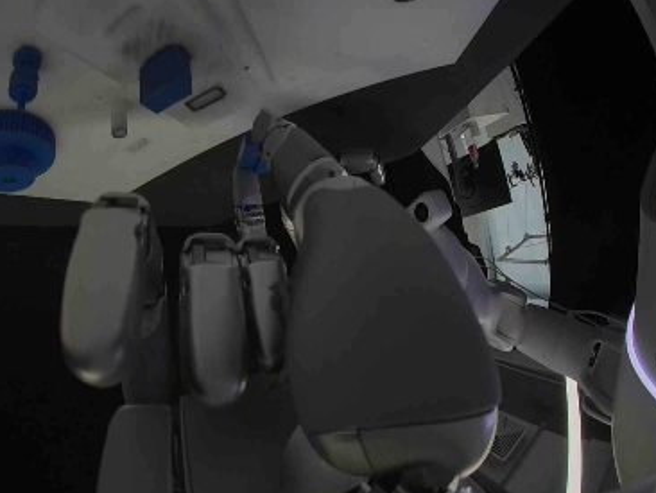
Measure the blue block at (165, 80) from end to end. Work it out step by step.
Actual size ≈ 2.3 cm
Opposite edges: (165, 47), (165, 108)
Size in pixels = 108 - 47 = 61 px
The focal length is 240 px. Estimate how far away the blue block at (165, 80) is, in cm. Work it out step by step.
Distance = focal length × actual size / size in pixels = 240 × 2.3 / 61 = 9.0 cm
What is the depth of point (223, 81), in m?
0.127
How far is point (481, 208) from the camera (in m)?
1.366
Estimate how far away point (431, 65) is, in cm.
17.4
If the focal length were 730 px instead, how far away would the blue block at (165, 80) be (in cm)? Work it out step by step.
Distance = focal length × actual size / size in pixels = 730 × 2.3 / 61 = 27.5 cm
